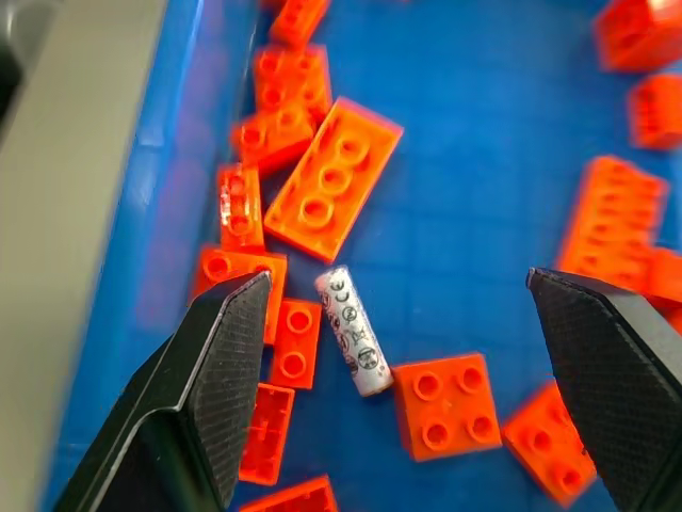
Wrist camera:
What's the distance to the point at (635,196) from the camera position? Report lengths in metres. 0.170 meters.
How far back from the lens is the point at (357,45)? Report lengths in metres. 0.190 meters.
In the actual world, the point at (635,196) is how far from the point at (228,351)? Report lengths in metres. 0.176 meters.
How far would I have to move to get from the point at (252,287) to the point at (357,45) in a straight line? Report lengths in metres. 0.146 meters.
